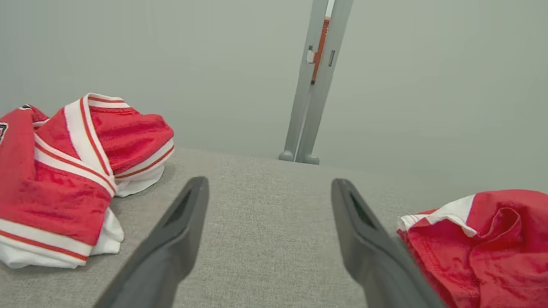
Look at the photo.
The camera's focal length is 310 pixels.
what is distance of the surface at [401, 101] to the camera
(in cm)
77.9 centimeters.

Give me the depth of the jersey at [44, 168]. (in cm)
24.9 centimeters.

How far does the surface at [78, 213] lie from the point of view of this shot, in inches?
9.0 inches.

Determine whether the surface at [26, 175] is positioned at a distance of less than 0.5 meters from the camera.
Yes.

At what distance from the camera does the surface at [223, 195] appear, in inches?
13.7 inches.

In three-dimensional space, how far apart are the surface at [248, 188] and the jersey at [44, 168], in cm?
20.8 centimeters.

